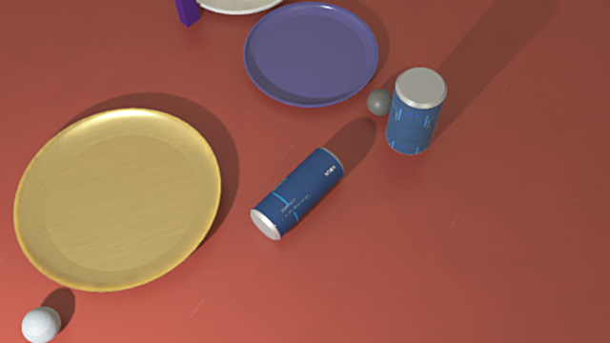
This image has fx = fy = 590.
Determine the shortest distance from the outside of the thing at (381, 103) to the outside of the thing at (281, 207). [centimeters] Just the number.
11
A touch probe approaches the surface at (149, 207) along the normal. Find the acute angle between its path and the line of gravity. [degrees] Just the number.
0
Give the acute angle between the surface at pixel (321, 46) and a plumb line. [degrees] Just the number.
90
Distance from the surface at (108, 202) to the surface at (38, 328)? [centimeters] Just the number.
19
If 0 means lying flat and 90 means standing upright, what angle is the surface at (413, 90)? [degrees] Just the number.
0
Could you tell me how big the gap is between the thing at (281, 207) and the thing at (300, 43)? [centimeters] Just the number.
8
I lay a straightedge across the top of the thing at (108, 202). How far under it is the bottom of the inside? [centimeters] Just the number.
2
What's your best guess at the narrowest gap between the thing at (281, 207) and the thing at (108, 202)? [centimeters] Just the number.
4
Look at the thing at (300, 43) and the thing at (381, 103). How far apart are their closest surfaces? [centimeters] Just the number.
2
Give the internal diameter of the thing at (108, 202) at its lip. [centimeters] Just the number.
27
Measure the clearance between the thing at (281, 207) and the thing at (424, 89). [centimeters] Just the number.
9
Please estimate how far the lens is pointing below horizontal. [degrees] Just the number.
61
